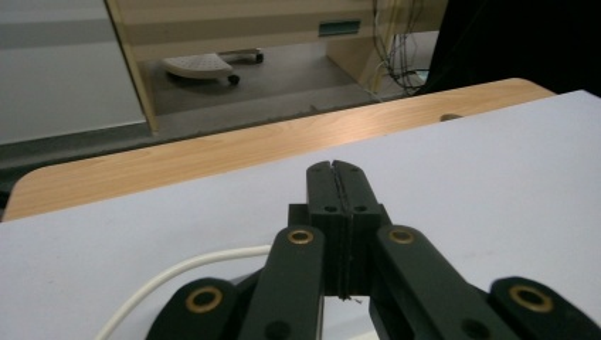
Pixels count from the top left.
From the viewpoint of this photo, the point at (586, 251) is 270 mm away.
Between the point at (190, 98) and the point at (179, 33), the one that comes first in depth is the point at (179, 33).
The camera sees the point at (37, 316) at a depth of 206 mm.
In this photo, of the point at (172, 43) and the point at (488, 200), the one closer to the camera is the point at (488, 200).
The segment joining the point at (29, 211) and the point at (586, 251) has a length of 514 mm.
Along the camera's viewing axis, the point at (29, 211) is 293 mm out.
